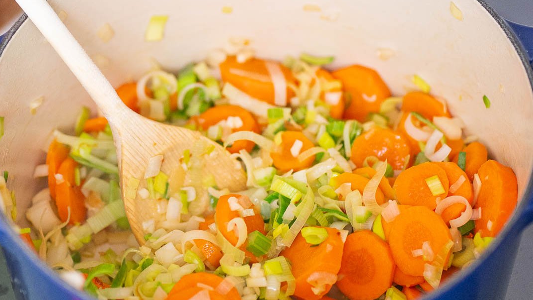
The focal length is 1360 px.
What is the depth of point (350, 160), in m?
0.647
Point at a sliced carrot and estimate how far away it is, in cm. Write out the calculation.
Position in the image: (256, 77)
Opposite edges: (220, 67), (293, 88)
Size in the image = √((293 - 220)² + (88 - 67)²) = 76 px
Physical size ≈ 3.8 cm
Depth = focal length · physical size / size in the image = 1360 · 3.8 / 76 = 68.0 cm
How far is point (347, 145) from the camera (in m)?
0.650
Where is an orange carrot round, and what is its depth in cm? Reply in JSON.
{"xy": [205, 282], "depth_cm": 56.2}
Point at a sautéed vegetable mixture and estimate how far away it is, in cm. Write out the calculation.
Position in the image: (295, 210)
Opposite edges: (12, 214), (515, 184)
Size in the image = √((515 - 12)² + (214 - 184)²) = 504 px
Physical size ≈ 23.0 cm
Depth = focal length · physical size / size in the image = 1360 · 23.0 / 504 = 62.1 cm
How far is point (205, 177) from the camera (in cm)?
64.0
